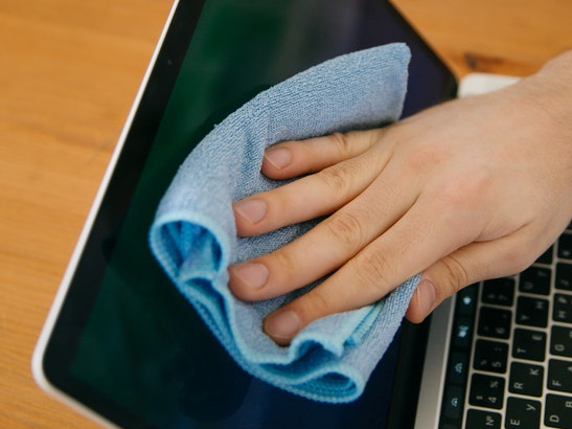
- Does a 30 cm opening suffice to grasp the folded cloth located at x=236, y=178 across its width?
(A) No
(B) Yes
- (B)
